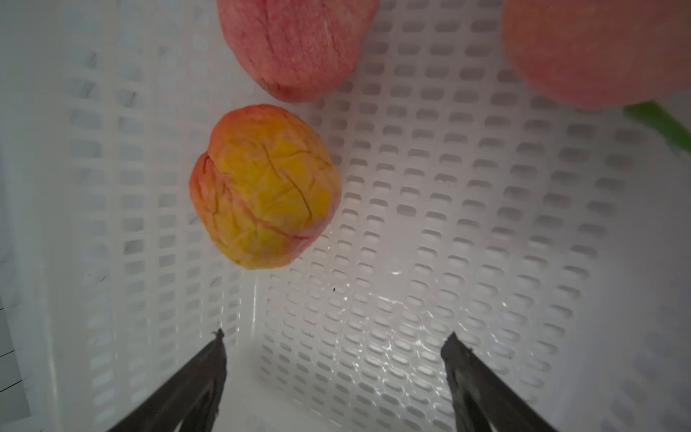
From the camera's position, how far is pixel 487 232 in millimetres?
124

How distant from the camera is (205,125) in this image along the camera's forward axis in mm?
124

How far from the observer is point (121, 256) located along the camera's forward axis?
4.17 inches

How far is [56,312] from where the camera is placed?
0.318 ft

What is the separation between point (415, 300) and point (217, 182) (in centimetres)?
12.2

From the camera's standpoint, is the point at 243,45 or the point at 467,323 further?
the point at 467,323

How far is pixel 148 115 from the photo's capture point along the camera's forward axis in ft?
0.344

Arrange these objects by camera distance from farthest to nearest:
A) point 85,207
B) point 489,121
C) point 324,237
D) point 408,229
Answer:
point 324,237 → point 408,229 → point 489,121 → point 85,207

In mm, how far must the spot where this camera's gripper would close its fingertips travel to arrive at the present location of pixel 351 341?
76

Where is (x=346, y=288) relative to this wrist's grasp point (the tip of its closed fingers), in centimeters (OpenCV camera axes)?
(0.6, -0.6, 6.5)

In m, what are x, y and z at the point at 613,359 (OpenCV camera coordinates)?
(0.127, 0.061, 0.110)

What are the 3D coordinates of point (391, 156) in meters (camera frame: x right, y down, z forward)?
(0.031, -0.031, 0.136)

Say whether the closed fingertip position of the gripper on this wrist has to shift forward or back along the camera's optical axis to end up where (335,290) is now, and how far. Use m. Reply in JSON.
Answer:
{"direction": "forward", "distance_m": 0.069}

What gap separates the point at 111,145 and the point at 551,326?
21.3 cm

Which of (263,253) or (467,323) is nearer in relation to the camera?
(263,253)

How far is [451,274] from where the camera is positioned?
13.4cm

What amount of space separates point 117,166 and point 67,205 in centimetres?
2.1

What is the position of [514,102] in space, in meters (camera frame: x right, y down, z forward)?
(0.083, -0.049, 0.112)

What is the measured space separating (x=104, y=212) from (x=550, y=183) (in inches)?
7.67

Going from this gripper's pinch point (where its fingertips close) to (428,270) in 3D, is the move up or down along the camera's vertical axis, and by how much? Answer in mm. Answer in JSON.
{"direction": "up", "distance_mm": 22}

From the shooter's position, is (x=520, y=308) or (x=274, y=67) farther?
(x=520, y=308)

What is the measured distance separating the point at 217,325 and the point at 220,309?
1.0 cm

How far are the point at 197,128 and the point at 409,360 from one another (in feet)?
0.568

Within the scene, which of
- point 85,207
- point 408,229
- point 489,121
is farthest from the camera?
point 408,229

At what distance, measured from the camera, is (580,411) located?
0.388ft

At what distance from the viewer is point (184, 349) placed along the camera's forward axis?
0.138 meters

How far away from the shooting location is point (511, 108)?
113 mm
